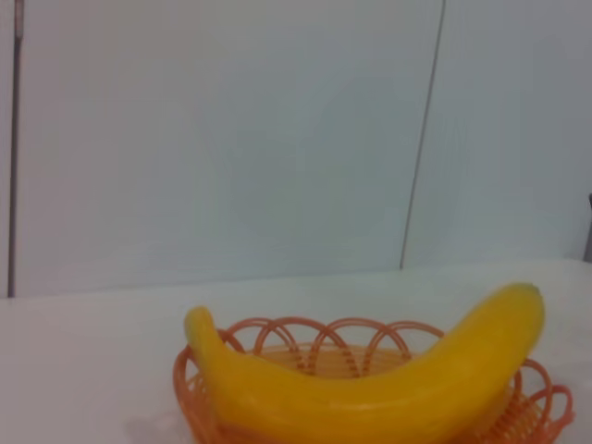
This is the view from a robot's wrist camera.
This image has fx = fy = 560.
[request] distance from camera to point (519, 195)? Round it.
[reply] About 30 inches
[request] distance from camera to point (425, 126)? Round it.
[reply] About 25 inches
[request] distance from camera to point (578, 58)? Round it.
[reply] About 29 inches
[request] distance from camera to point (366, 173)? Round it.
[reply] About 23 inches
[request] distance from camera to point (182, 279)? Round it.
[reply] About 20 inches
